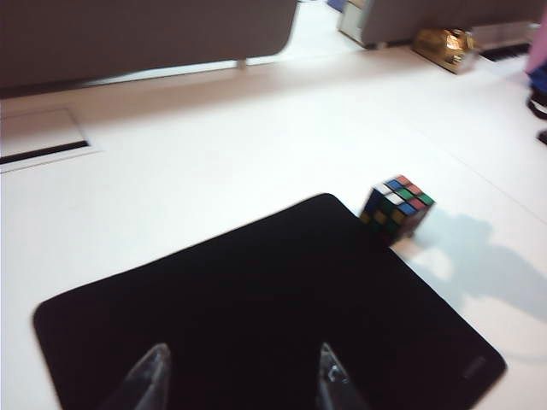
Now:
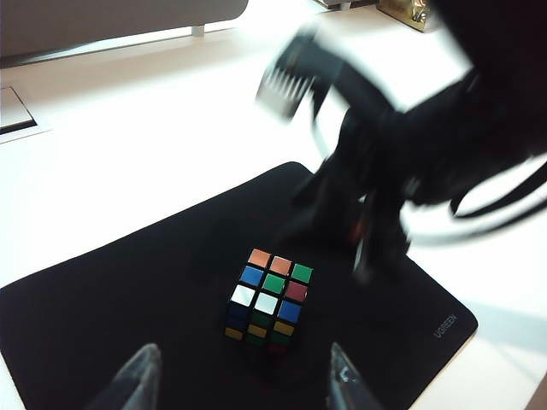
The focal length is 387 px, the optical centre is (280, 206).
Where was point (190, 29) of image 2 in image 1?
[233, 62]
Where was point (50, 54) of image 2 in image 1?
[103, 79]
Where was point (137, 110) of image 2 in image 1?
[182, 136]
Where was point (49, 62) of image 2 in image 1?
[102, 87]
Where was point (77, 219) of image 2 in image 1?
[124, 237]
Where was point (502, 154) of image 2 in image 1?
moved
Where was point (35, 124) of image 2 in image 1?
[89, 144]
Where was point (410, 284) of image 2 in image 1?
[442, 324]
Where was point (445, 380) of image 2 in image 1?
out of view
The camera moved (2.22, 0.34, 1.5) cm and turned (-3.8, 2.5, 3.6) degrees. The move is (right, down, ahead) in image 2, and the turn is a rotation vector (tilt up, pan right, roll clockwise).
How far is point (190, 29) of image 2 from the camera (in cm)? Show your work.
In image 1: (233, 62)
Lens distortion: small
Corrected for the turn = (233, 62) rotated by (3.8, -2.5, -3.6) degrees = (204, 35)
Parallax in x = 204 - 190 = 14 px
Pixels from centre = 204 - 280 = -76 px
Depth = (focal length * move right - pixels from centre * move ahead) / parallax = (387 * 2.22 - (-76) * 1.5) / 14 = (859.14 - (-114)) / 14 = 973.14 / 14 = 69.5 cm
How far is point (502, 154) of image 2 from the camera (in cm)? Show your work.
In image 1: it moved, so can't triangulate
Depth by eye: about 20.1 cm
